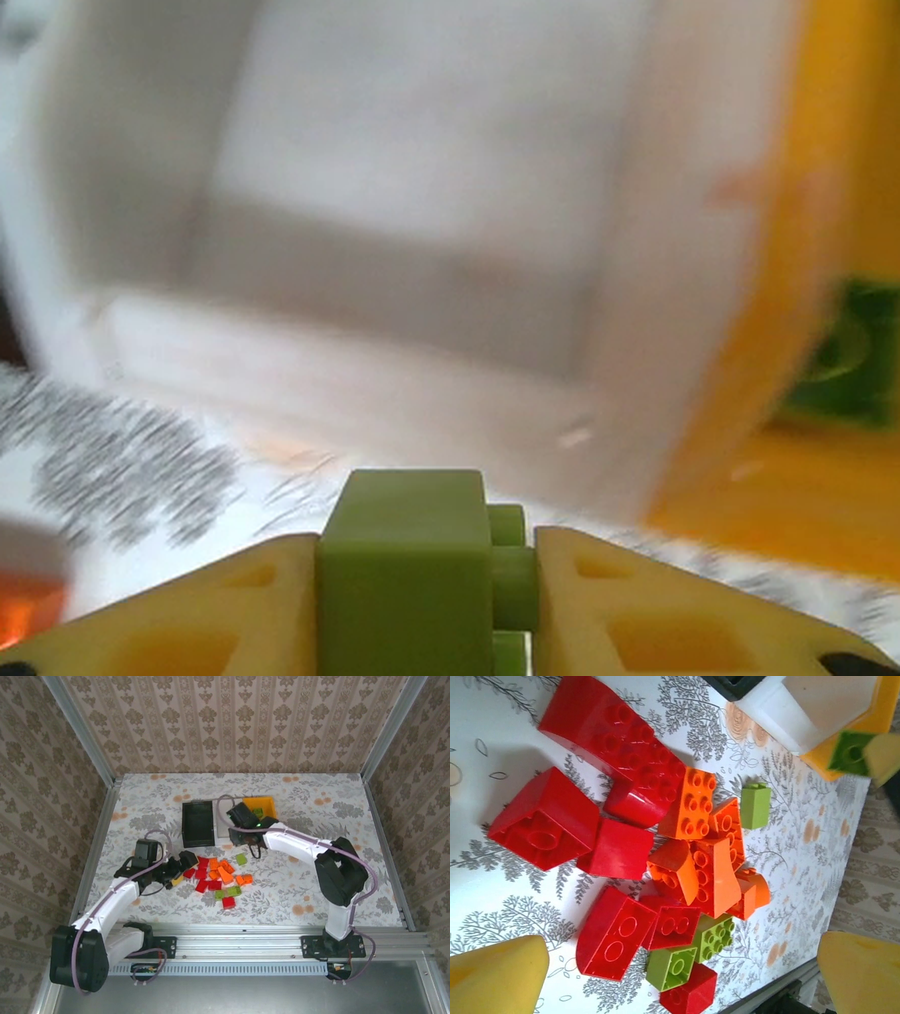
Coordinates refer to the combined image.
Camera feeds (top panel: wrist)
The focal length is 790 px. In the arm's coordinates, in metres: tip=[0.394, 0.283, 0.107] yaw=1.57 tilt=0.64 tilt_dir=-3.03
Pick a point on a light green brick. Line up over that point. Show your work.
Light green brick: at (401, 563)
Going straight down, the gripper lands at: (423, 571)
Error right in the image ≈ -0.001 m
Error up in the image ≈ 0.002 m
Image right, in the arm's axes = (cos(yaw), sin(yaw)) = (cos(1.57), sin(1.57)) = (0.001, 1.000)
Image up, in the arm's axes = (-sin(yaw), cos(yaw)) = (-1.000, 0.001)
Move = error right × image right + error up × image up = -0.001 × (0.001, 1.000) + 0.002 × (-1.000, 0.001) = (-0.002, -0.001) m
Target = tip + move = (0.394, 0.283) + (-0.002, -0.001) = (0.392, 0.282) m
Distance to move = √((-0.002)² + (-0.001)²) = 0.002 m
Already lined up (within 0.02 m)? 0.002 < 0.02, so yes
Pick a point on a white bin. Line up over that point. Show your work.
White bin: at (306, 364)
Going straight down, the gripper lands at: (423, 571)
Error right in the image ≈ -0.025 m
Error up in the image ≈ 0.028 m
Image right, in the arm's axes = (cos(yaw), sin(yaw)) = (cos(1.57), sin(1.57)) = (0.001, 1.000)
Image up, in the arm's axes = (-sin(yaw), cos(yaw)) = (-1.000, 0.001)
Move = error right × image right + error up × image up = -0.025 × (0.001, 1.000) + 0.028 × (-1.000, 0.001) = (-0.028, -0.025) m
Target = tip + move = (0.394, 0.283) + (-0.028, -0.025) = (0.366, 0.258) m
Distance to move = √((-0.028)² + (-0.025)²) = 0.038 m
Already lined up (within 0.02 m)? 0.038 ≥ 0.02, so no
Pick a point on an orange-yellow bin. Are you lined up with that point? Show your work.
Orange-yellow bin: at (816, 190)
Going straight down, the gripper lands at: (423, 571)
Error right in the image ≈ 0.055 m
Error up in the image ≈ 0.047 m
Image right, in the arm's axes = (cos(yaw), sin(yaw)) = (cos(1.57), sin(1.57)) = (0.001, 1.000)
Image up, in the arm's axes = (-sin(yaw), cos(yaw)) = (-1.000, 0.001)
Move = error right × image right + error up × image up = 0.055 × (0.001, 1.000) + 0.047 × (-1.000, 0.001) = (-0.047, 0.055) m
Target = tip + move = (0.394, 0.283) + (-0.047, 0.055) = (0.347, 0.338) m
Distance to move = √((-0.047)² + 0.055²) = 0.072 m
Lined up (within 0.02 m)? 0.072 ≥ 0.02, so no
